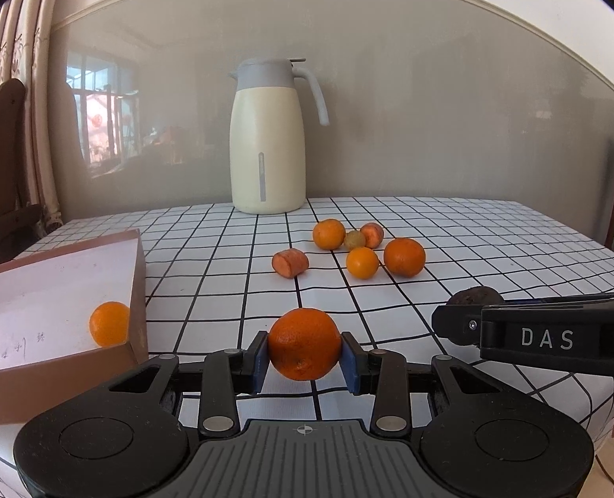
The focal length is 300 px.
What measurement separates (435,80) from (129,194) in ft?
2.398

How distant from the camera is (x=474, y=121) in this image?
58.3 centimetres

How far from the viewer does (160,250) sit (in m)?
0.352

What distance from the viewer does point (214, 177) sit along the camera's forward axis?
22.91 inches

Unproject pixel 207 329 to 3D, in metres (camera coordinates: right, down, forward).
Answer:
(-0.075, 0.060, 0.208)

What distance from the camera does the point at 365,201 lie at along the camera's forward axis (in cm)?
56.1

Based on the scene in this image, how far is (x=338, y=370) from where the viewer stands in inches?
6.69

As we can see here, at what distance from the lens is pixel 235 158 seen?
45.9 centimetres

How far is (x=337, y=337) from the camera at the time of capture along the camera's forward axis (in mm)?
134

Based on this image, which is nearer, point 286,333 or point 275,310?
point 286,333

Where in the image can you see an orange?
(304,343)

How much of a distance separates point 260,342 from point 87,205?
687 millimetres

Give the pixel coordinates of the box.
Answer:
(138, 279)

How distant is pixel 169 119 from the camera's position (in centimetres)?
52.8

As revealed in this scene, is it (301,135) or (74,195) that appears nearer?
(301,135)

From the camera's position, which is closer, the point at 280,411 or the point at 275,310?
the point at 280,411

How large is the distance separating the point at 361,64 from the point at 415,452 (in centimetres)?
64.9

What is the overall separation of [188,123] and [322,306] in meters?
0.500

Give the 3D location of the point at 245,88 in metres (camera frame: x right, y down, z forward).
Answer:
(-0.099, -0.261, 0.421)
